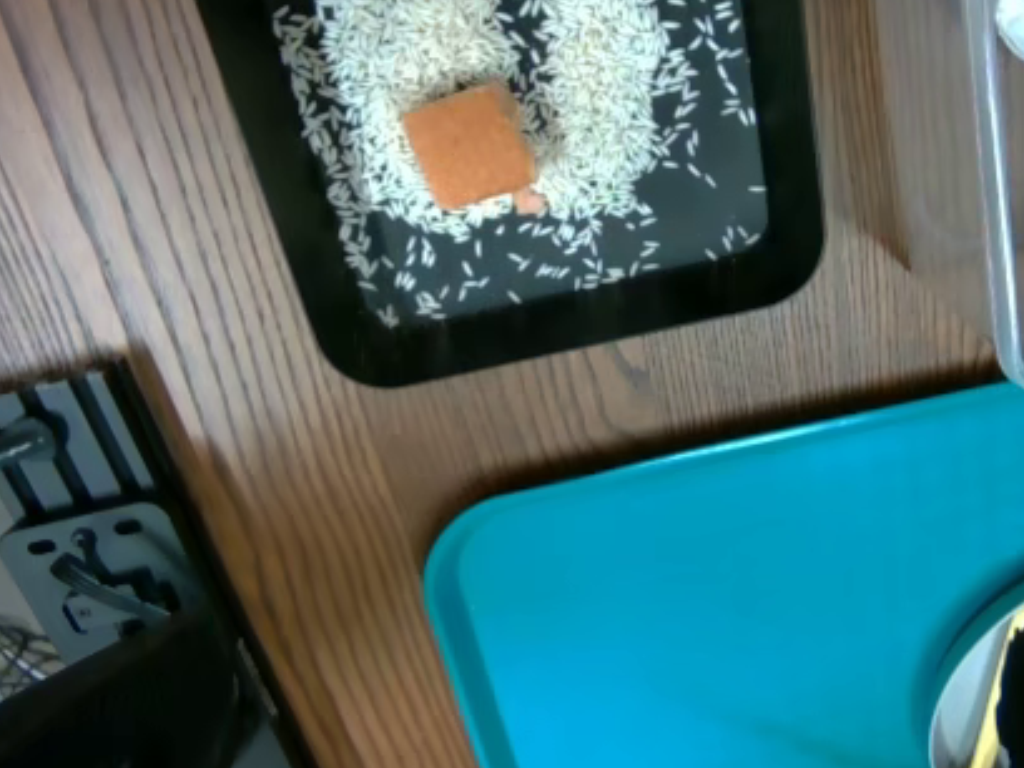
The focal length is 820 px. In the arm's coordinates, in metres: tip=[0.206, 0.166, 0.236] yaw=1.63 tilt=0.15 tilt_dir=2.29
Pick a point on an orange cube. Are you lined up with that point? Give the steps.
Orange cube: at (468, 139)
Spot straight below the gripper: (544, 233)
Offset right in the image ~ -0.027 m
Offset up in the image ~ 0.038 m
Image right, in the arm's axes = (cos(yaw), sin(yaw)) = (cos(1.63), sin(1.63)) = (-0.059, 0.998)
Image up, in the arm's axes = (-sin(yaw), cos(yaw)) = (-0.998, -0.059)
Move = offset right * image right + offset up * image up = -0.027 * (-0.059, 0.998) + 0.038 * (-0.998, -0.059) = (-0.036, -0.029) m
Goal = tip + move = (0.206, 0.166) + (-0.036, -0.029) = (0.170, 0.137) m
Length of the move = sqrt((-0.036)**2 + (-0.029)**2) = 0.046 m
Lined up (within 0.02 m)? 0.046 >= 0.02, so no
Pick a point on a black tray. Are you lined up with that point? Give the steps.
Black tray: at (422, 350)
Spot straight below the gripper: (544, 233)
Offset right in the image ~ -0.050 m
Offset up in the image ~ -0.045 m
Image right, in the arm's axes = (cos(yaw), sin(yaw)) = (cos(1.63), sin(1.63)) = (-0.059, 0.998)
Image up, in the arm's axes = (-sin(yaw), cos(yaw)) = (-0.998, -0.059)
Move = offset right * image right + offset up * image up = -0.050 * (-0.059, 0.998) + (-0.045) * (-0.998, -0.059) = (0.048, -0.047) m
Goal = tip + move = (0.206, 0.166) + (0.048, -0.047) = (0.254, 0.119) m
Length of the move = sqrt(0.048**2 + (-0.047)**2) = 0.067 m
Lined up (within 0.02 m)? 0.067 >= 0.02, so no
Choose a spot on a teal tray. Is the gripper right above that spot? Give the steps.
Teal tray: at (706, 603)
Spot straight below the gripper: (544, 233)
Offset right in the image ~ 0.074 m
Offset up in the image ~ -0.181 m
Image right, in the arm's axes = (cos(yaw), sin(yaw)) = (cos(1.63), sin(1.63)) = (-0.059, 0.998)
Image up, in the arm's axes = (-sin(yaw), cos(yaw)) = (-0.998, -0.059)
Move = offset right * image right + offset up * image up = 0.074 * (-0.059, 0.998) + (-0.181) * (-0.998, -0.059) = (0.176, 0.085) m
Goal = tip + move = (0.206, 0.166) + (0.176, 0.085) = (0.382, 0.251) m
Length of the move = sqrt(0.176**2 + 0.085**2) = 0.195 m
Lined up (within 0.02 m)? 0.195 >= 0.02, so no
